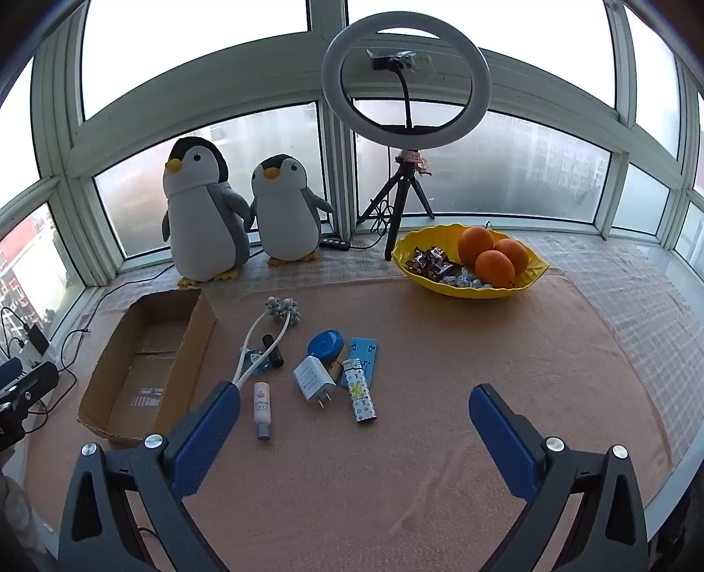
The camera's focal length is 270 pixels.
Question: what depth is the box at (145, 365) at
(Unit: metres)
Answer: approx. 0.344 m

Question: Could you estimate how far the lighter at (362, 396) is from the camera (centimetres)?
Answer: approx. 30.1 cm

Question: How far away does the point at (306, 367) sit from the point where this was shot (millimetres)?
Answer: approx. 316 mm

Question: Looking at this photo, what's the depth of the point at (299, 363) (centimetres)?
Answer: approx. 35.6 cm

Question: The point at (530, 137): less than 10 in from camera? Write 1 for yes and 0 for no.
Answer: 0

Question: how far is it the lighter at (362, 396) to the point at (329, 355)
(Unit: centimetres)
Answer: approx. 7.0 cm

